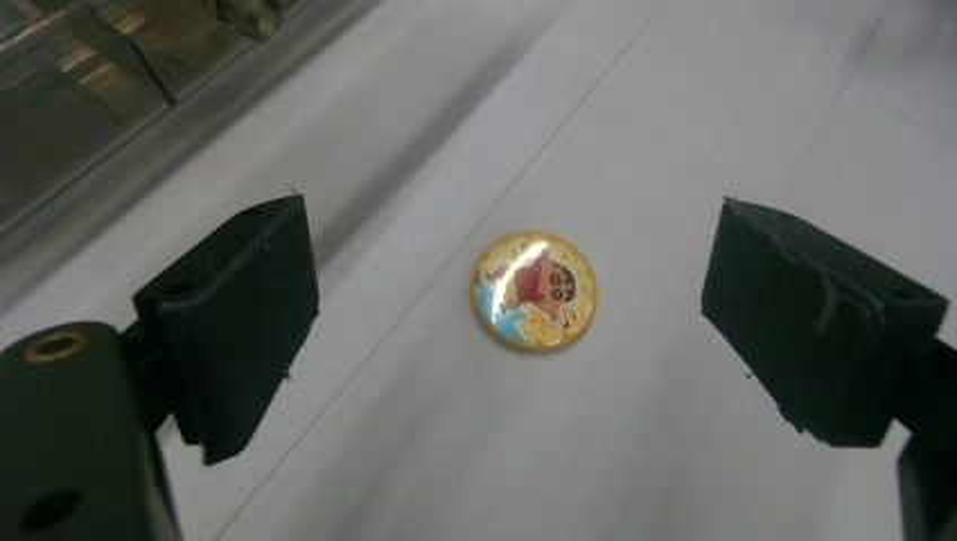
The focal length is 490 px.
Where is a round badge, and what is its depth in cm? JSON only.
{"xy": [533, 276], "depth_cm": 17.1}
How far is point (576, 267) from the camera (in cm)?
17.4
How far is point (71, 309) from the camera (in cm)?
16.0
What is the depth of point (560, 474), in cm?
15.1
